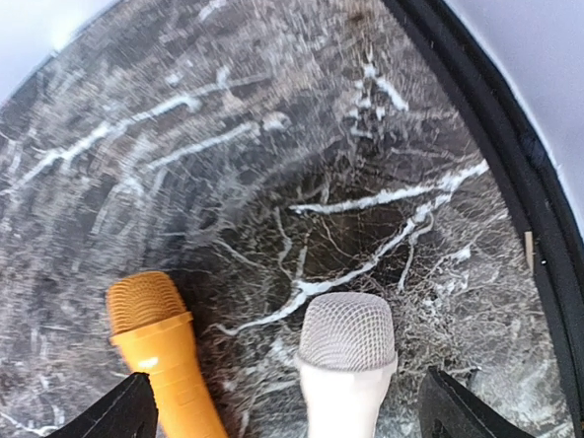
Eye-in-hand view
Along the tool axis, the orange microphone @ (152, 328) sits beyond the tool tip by 2 inches.
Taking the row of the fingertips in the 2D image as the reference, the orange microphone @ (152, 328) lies above it.
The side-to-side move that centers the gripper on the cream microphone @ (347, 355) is 1 inch right.
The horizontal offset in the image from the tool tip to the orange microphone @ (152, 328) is 3 inches left.
